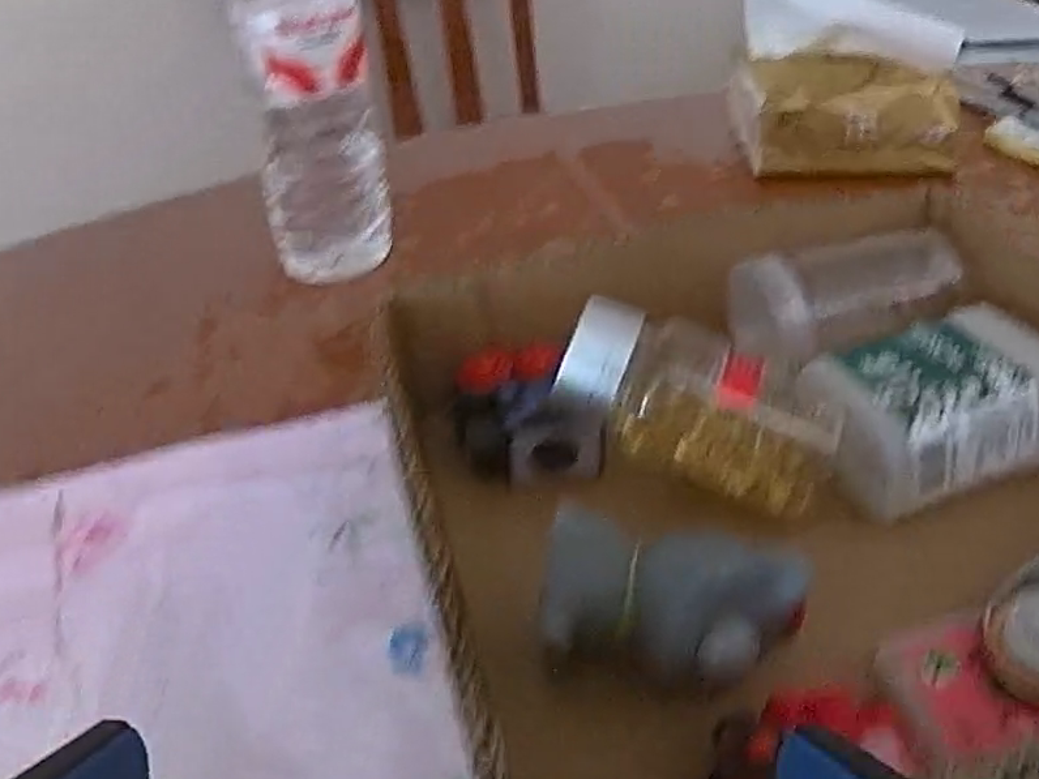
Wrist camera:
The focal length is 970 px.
Prompt: Which direction, right or left, would you tug the grey toy to get it farther from the middle of the image?
Response: Right

Prompt: If the camera were level and pointing due north, would the grey toy be toward the east or west?
Response: East

